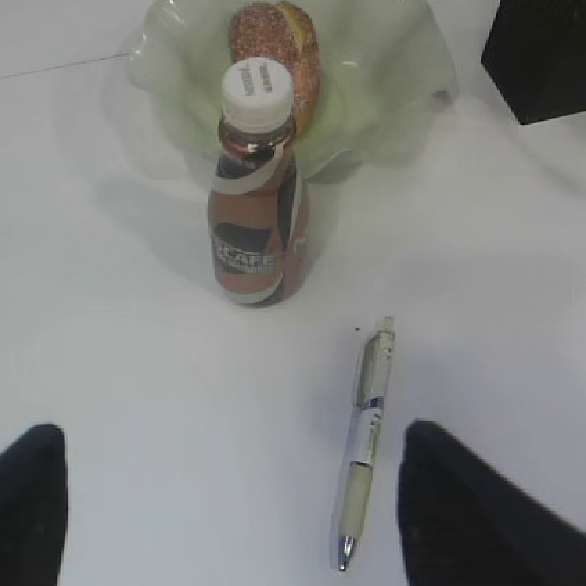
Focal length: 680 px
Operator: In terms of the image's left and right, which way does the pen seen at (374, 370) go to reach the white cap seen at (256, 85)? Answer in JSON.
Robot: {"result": "left"}
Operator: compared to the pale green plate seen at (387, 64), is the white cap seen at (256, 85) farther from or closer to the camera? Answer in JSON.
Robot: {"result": "closer"}
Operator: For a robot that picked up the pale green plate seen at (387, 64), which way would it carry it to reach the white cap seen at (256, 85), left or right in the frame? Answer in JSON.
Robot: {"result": "left"}
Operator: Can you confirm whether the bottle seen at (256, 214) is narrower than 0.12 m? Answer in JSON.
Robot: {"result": true}
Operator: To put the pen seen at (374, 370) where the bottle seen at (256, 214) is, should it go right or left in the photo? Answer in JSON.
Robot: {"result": "left"}
